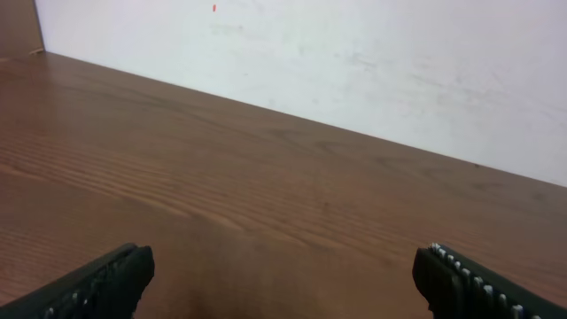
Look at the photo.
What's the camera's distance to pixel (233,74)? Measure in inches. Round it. 23 inches
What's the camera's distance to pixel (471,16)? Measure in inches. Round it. 20 inches
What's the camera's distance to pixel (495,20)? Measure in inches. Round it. 20 inches
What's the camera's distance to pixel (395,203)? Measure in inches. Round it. 17 inches
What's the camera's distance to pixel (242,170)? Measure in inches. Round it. 17 inches
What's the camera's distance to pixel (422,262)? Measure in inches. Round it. 4 inches
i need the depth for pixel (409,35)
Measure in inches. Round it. 21 inches
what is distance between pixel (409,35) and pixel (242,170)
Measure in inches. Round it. 16 inches
